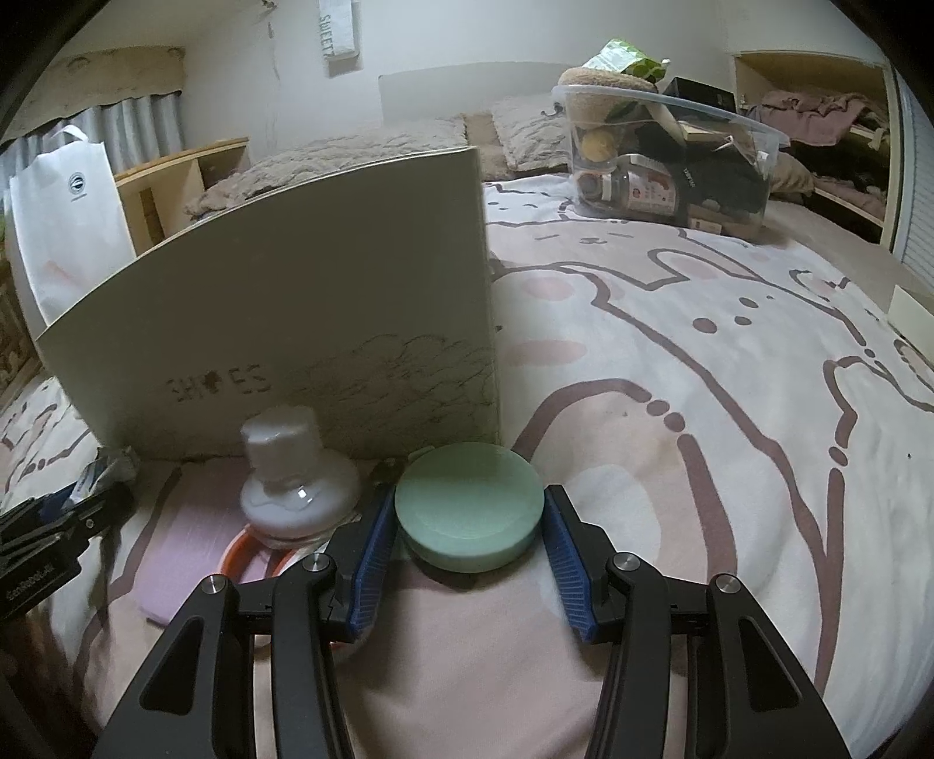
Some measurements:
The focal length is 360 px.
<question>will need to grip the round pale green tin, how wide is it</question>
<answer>Just about 46 mm.</answer>
